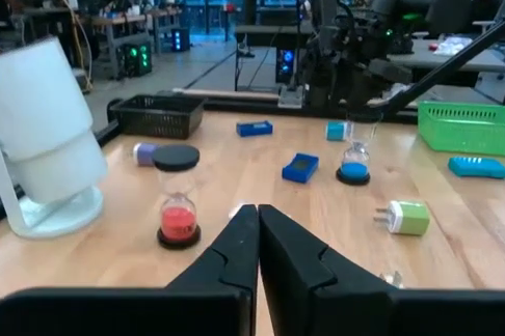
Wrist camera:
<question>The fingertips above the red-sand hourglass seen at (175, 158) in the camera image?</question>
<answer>No</answer>
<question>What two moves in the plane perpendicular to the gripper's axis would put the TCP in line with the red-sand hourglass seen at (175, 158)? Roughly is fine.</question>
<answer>Left by 0.05 m, down by 0.05 m</answer>
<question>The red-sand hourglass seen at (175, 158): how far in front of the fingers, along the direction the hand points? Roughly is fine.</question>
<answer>0.19 m</answer>
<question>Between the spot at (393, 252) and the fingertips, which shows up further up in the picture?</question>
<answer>The fingertips</answer>
